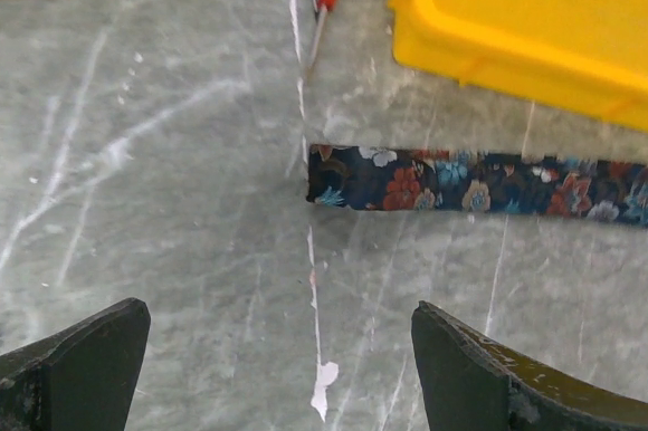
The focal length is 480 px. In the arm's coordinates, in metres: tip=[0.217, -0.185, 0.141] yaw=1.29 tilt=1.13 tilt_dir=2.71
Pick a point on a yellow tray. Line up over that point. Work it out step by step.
Yellow tray: pixel (641, 54)
Where the gripper would land: (215, 330)
Error right in the picture ≈ 0.345 m
Error up in the picture ≈ 0.238 m
Picture right, in the arm's axes = (cos(yaw), sin(yaw)) = (cos(1.29), sin(1.29)) = (0.277, 0.961)
Picture up, in the arm's axes = (-sin(yaw), cos(yaw)) = (-0.961, 0.277)
Move = error right × picture right + error up × picture up = 0.345 × (0.277, 0.961) + 0.238 × (-0.961, 0.277) = (-0.133, 0.397) m
Goal = tip + move = (0.217, -0.185) + (-0.133, 0.397) = (0.084, 0.212) m
Length of the move = √((-0.133)² + 0.397²) = 0.419 m
Lined up already (within 0.02 m)? 0.419 ≥ 0.02, so no
